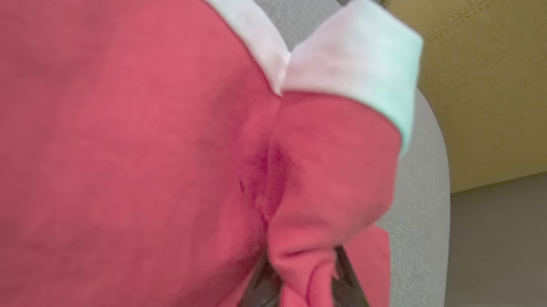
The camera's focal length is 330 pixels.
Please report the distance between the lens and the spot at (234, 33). Maybe 17.6 centimeters.
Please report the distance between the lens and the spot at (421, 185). Maybe 26.5 centimeters.
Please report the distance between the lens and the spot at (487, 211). Maybe 48.6 centimeters.
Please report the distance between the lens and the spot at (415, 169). Maybe 26.5 centimeters.
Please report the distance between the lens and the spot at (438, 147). Maybe 31.7 centimeters.
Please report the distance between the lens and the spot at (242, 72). Maybe 16.9 centimeters.
